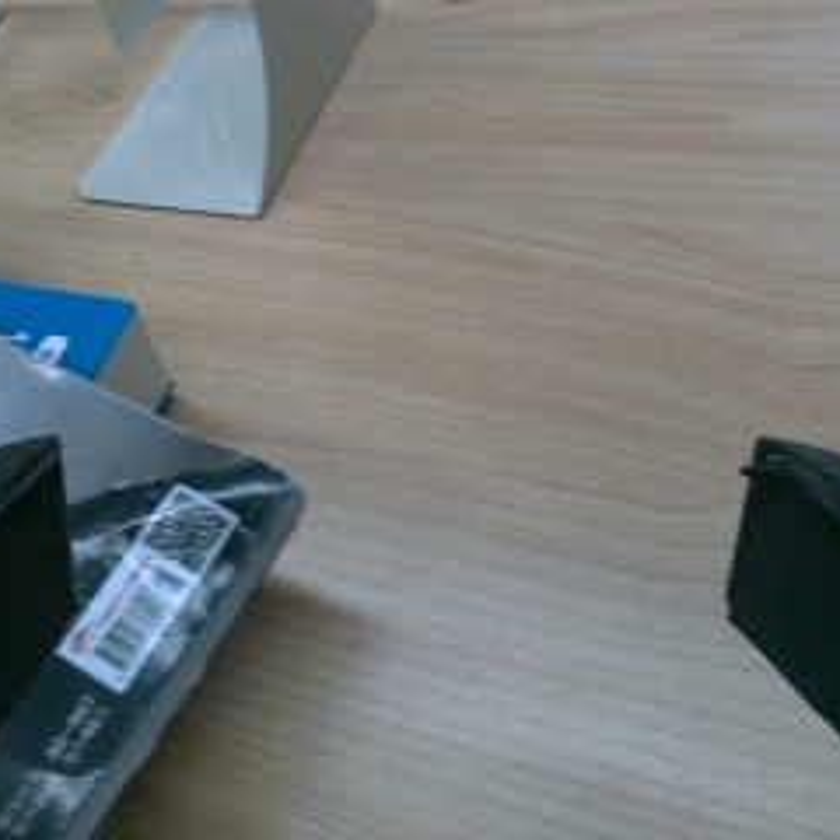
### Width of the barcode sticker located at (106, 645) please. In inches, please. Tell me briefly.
Edge to edge, the barcode sticker located at (106, 645) spans 0.6 inches.

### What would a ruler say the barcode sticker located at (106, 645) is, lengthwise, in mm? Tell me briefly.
Along its longest axis, the barcode sticker located at (106, 645) measures 38 millimeters.

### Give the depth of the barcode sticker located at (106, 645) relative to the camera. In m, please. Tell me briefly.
The depth of the barcode sticker located at (106, 645) is 0.137 meters.

